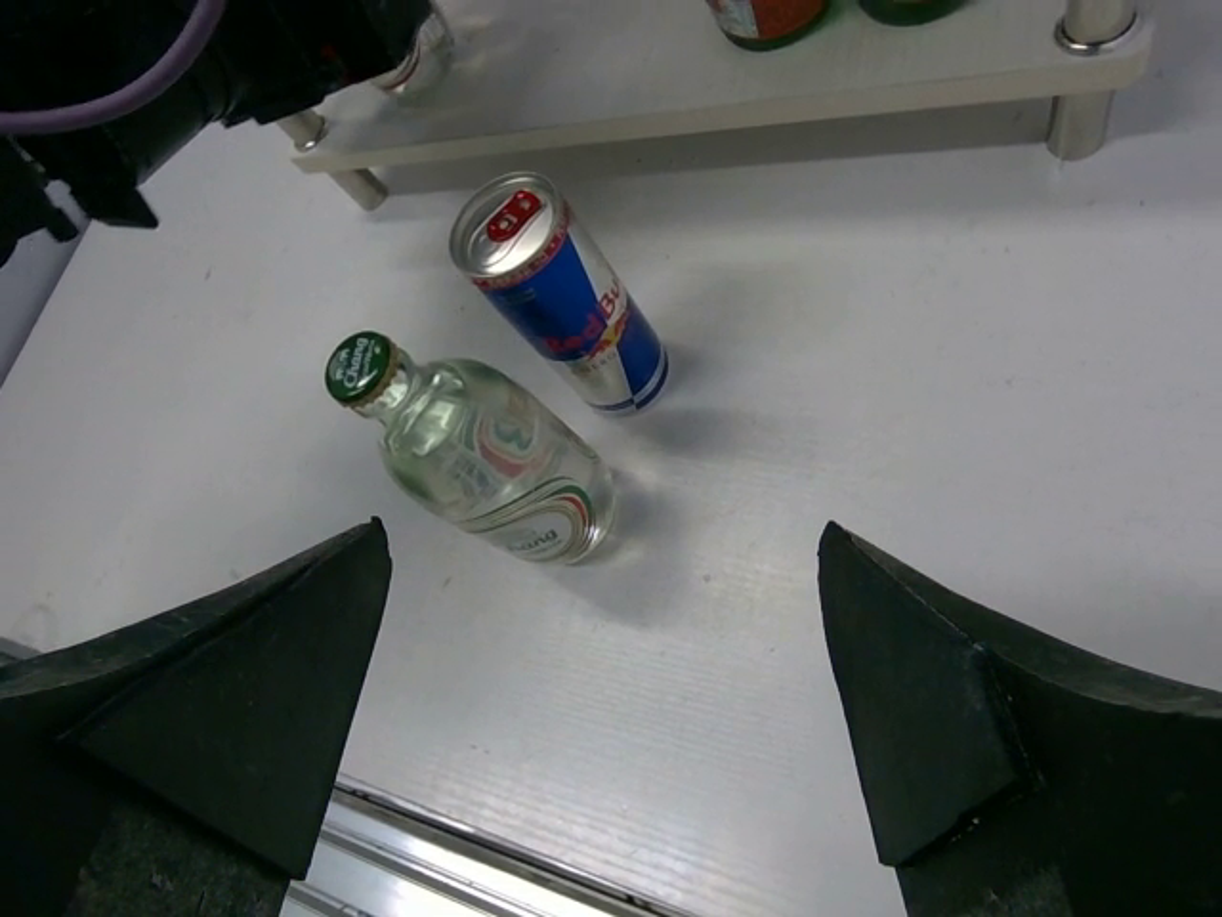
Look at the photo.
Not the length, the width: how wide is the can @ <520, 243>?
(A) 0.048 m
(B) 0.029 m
(A)
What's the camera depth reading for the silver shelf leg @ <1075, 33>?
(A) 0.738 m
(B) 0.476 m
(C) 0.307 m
(C)
